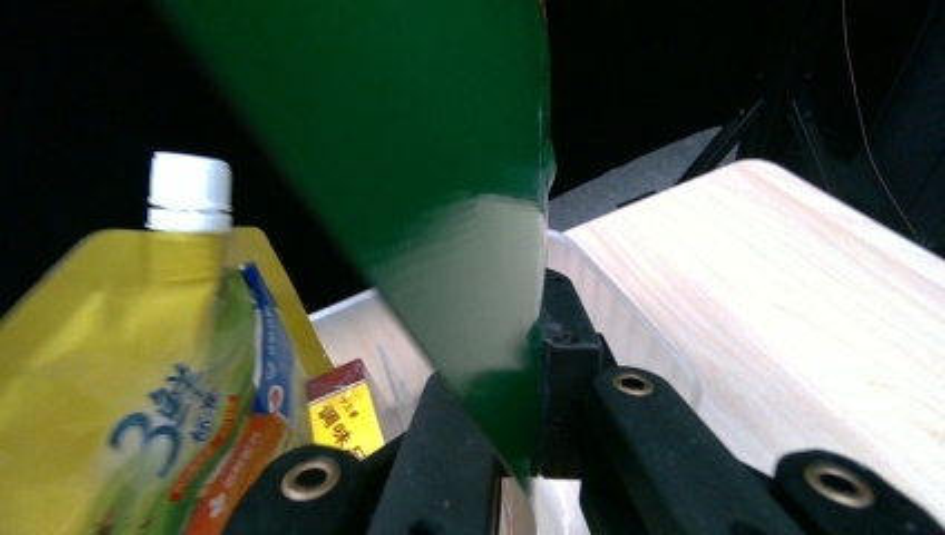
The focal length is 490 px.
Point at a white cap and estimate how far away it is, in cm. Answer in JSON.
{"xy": [186, 192], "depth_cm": 13.4}
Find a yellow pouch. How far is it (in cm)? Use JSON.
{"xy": [121, 368], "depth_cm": 11.9}
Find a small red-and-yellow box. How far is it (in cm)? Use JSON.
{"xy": [346, 411], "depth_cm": 16.7}
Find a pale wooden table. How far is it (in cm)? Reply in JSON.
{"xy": [803, 335], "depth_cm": 30.4}
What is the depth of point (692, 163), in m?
1.216
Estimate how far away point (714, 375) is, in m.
0.295
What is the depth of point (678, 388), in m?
0.213
